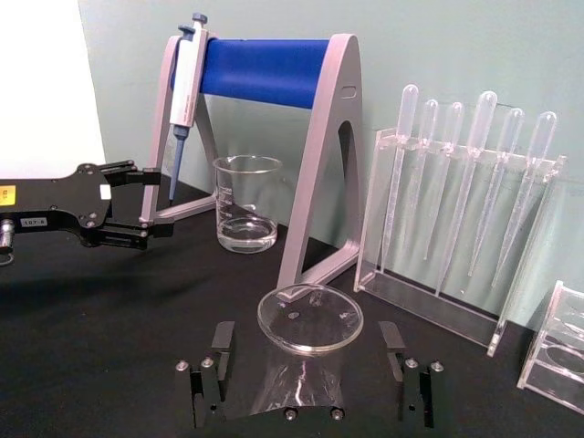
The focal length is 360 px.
In this image, the surface at (396, 101) is behind the surface at (488, 387) by roughly 103 millimetres.
The distance from the camera to the surface at (160, 204) comes out to 603 millimetres.
Of the surface at (119, 138) and the surface at (507, 261), the shallower in depth is the surface at (507, 261).
The depth of the surface at (378, 24) is 395 millimetres.
The distance separating the surface at (160, 204) and the surface at (488, 387) is roughly 518 millimetres.
The camera sees the surface at (432, 125) at a depth of 336 millimetres.
The segment joining the surface at (432, 125) and the surface at (378, 24) has a length of 146 millimetres.
